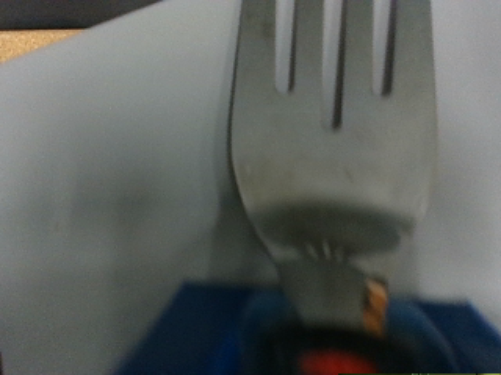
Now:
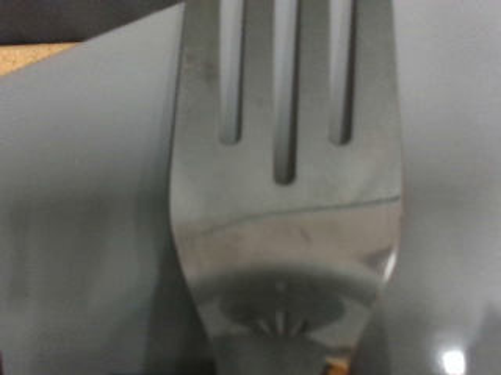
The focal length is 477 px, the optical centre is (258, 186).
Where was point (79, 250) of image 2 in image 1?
[151, 186]
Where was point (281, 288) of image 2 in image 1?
[327, 218]
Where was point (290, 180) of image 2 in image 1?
[336, 126]
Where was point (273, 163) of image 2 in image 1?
[321, 115]
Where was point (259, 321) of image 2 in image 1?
[307, 244]
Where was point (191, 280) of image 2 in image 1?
[250, 209]
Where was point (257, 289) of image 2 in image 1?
[306, 219]
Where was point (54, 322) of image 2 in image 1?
[130, 244]
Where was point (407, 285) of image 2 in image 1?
[438, 224]
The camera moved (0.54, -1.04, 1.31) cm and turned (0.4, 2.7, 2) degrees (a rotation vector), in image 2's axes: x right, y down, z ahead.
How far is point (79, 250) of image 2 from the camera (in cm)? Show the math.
Match in image 1: (151, 186)
Lens distortion: small
Corrected for the turn = (151, 186) rotated by (-0.4, -2.7, -2) degrees = (127, 194)
Shift in y = 194 - 250 = -56 px
Pixels from centre = 194 - 186 = 8 px
Depth = (focal length · move down - pixels from centre · move ahead) / shift = (477 · (-1.04) - 8 · 1.31) / (-56) = (-496.08 - 10.48) / (-56) = -506.56 / (-56) = 9.0 cm
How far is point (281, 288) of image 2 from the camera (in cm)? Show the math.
Match in image 1: (327, 218)
Lens distortion: small
Corrected for the turn = (327, 218) rotated by (-0.4, -2.7, -2) degrees = (305, 219)
Shift in y = 219 - 288 = -69 px
Pixels from centre = 219 - 186 = 33 px
Depth = (focal length · move down - pixels from centre · move ahead) / shift = (477 · (-1.04) - 33 · 1.31) / (-69) = (-496.08 - 43.23) / (-69) = -539.31 / (-69) = 7.8 cm
